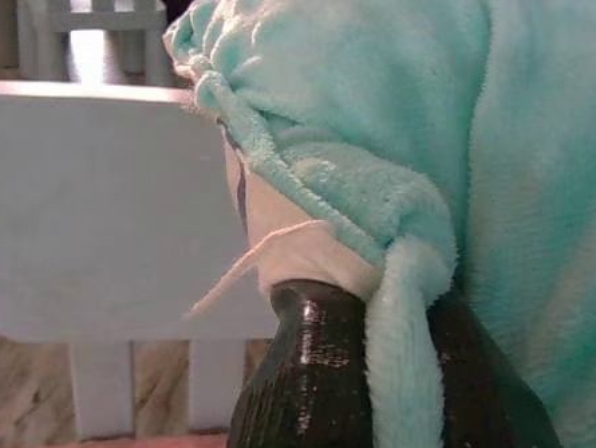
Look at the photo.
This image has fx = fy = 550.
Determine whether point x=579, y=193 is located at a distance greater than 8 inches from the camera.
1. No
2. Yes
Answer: 1
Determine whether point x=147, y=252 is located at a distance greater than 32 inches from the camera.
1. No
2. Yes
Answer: 1
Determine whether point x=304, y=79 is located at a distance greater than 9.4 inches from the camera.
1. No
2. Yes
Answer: 1
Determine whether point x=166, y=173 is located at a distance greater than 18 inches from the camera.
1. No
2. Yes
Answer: 1
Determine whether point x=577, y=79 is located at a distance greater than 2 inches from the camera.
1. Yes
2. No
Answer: 1
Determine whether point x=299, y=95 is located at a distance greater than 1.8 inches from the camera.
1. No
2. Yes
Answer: 2
